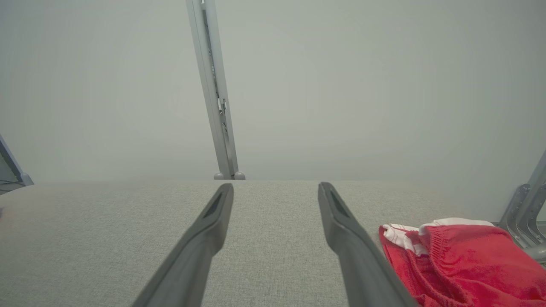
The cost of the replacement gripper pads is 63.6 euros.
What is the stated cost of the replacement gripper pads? 63.6 euros
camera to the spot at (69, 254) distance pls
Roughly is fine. 28cm from the camera.
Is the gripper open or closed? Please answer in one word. Open
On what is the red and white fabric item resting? On the light grey surface
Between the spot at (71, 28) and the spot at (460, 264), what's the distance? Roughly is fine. Approximately 105cm.
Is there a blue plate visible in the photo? No, there is no blue plate visible in the photo.
